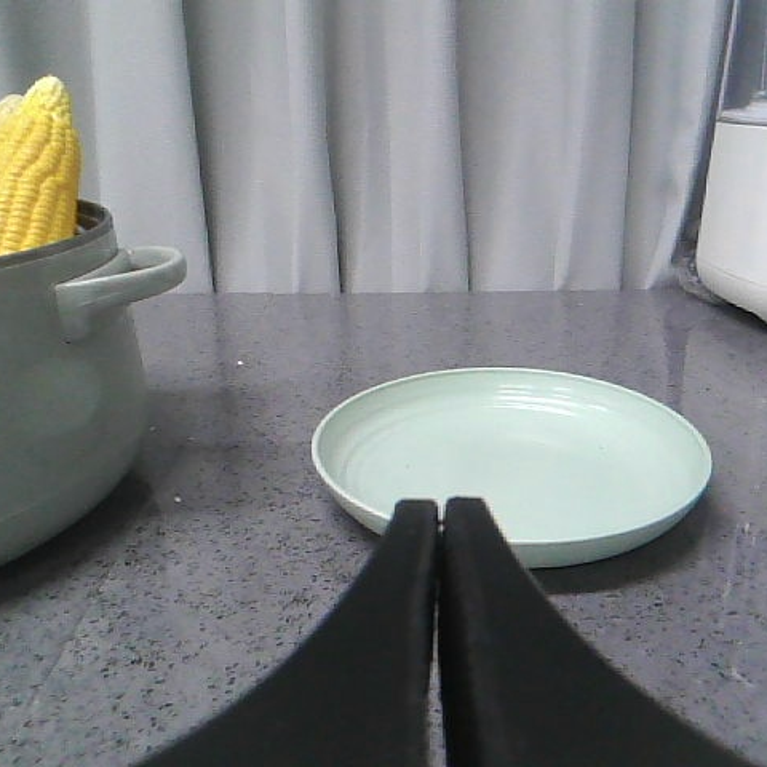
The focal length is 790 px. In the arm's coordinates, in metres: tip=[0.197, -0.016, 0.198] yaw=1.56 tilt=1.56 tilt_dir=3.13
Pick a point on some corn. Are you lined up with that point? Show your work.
Corn: at (3, 178)
Spot straight below the gripper: below the picture
Offset right in the picture ≈ -0.201 m
Offset up in the picture ≈ 0.282 m
Picture right, in the arm's axes = (cos(yaw), sin(yaw)) = (cos(1.56), sin(1.56)) = (0.011, 1.000)
Picture up, in the arm's axes = (-sin(yaw), cos(yaw)) = (-1.000, 0.011)
Move = offset right × picture right + offset up × picture up = -0.201 × (0.011, 1.000) + 0.282 × (-1.000, 0.011) = (-0.284, -0.198) m
Goal = tip + move = (0.197, -0.016) + (-0.284, -0.198) = (-0.087, -0.214) m
Distance to move = √((-0.284)² + (-0.198)²) = 0.346 m
Lined up (within 0.02 m)? 0.346 ≥ 0.02, so no
